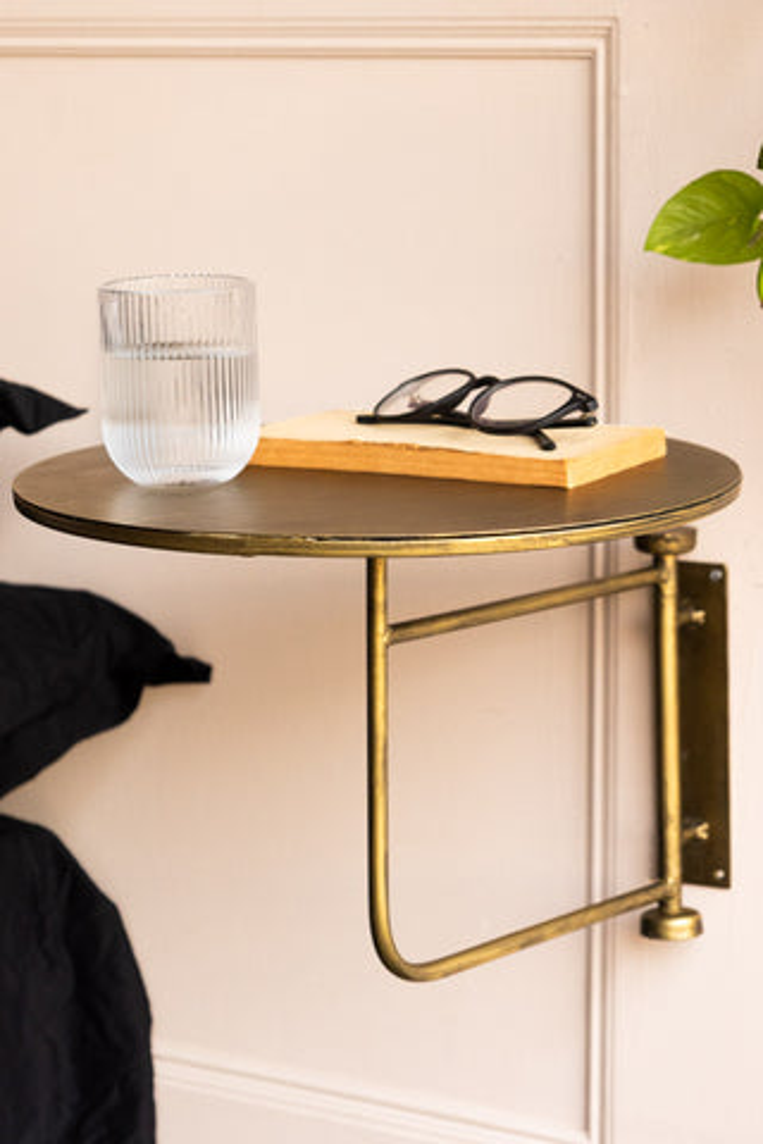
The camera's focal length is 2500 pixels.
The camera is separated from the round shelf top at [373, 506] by 1.001 m.
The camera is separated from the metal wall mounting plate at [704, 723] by 1.227 m.
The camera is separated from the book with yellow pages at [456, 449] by 1.042 m.
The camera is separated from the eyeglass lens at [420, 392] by 1.239 m.
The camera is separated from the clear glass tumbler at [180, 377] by 1.046 m.
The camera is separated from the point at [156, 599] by 1.346 m.
